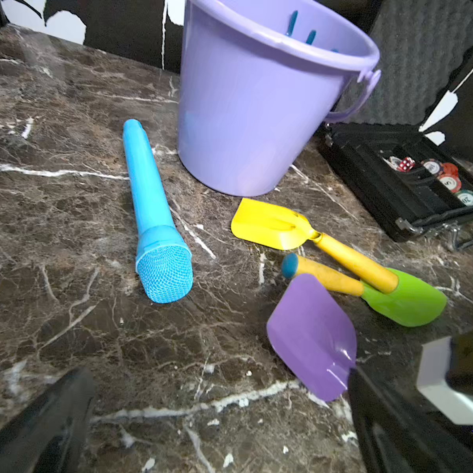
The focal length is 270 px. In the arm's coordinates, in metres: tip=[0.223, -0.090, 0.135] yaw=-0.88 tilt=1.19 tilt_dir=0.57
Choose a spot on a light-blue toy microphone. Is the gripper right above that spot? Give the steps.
Light-blue toy microphone: at (152, 212)
Where the gripper would land: (169, 425)
Error right in the picture: about -0.038 m
Error up in the picture: about 0.147 m
Picture right, in the arm's axes = (cos(yaw), sin(yaw)) = (cos(-0.88), sin(-0.88)) = (0.637, -0.771)
Picture up, in the arm's axes = (-sin(yaw), cos(yaw)) = (0.771, 0.637)
Move = error right * picture right + error up * picture up = -0.038 * (0.637, -0.771) + 0.147 * (0.771, 0.637) = (0.089, 0.123) m
Target = tip + move = (0.223, -0.090) + (0.089, 0.123) = (0.312, 0.033) m
Distance to move = sqrt(0.089^2 + 0.123^2) = 0.152 m
Lined up (within 0.02 m)? 0.152 >= 0.02, so no
